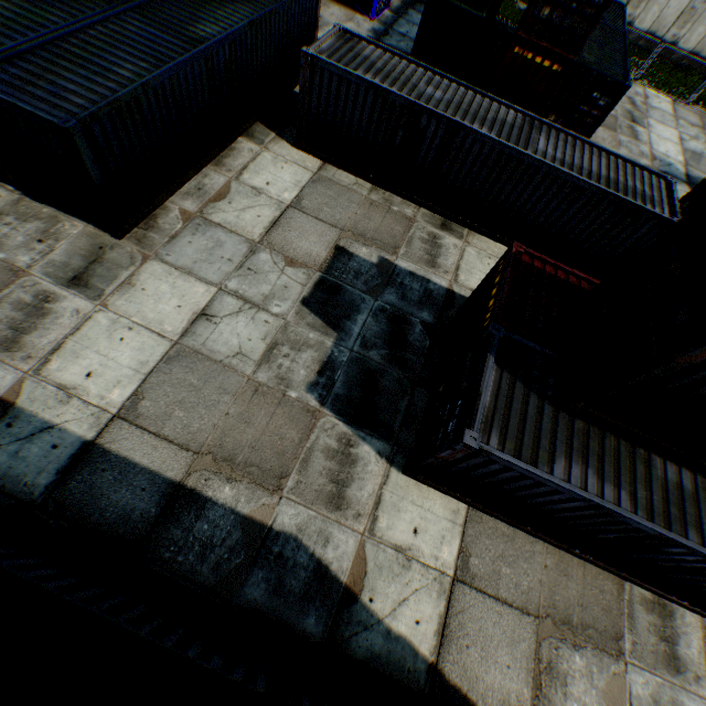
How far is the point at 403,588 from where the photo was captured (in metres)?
7.13

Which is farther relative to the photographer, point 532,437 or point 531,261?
point 531,261

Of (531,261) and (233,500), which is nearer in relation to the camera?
(233,500)

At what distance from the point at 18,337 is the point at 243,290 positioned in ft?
16.4

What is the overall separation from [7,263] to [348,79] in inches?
411

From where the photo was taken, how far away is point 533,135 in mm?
11164

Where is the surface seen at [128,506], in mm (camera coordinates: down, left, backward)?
(2970, 4332, -6812)

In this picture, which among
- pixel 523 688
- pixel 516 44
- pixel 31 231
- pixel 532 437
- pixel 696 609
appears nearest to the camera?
pixel 532 437

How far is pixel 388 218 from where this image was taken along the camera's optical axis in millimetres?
12258

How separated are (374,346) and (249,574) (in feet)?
19.3

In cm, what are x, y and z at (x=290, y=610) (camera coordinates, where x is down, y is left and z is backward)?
(480, 116, -658)

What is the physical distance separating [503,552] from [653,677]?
3.72 m

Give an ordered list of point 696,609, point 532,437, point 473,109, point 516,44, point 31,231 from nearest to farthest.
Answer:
point 532,437 < point 696,609 < point 31,231 < point 473,109 < point 516,44

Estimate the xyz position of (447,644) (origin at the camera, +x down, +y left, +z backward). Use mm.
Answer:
(5657, -1829, -6844)

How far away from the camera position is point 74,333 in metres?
8.15

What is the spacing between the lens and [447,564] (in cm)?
751

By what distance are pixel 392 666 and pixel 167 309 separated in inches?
358

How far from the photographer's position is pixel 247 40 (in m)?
10.9

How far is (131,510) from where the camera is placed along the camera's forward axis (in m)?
6.80

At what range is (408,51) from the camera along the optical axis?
18.8 meters

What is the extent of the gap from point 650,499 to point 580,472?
1.29 m

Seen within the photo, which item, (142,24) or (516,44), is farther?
(516,44)

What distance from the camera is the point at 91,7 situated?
9.35 meters
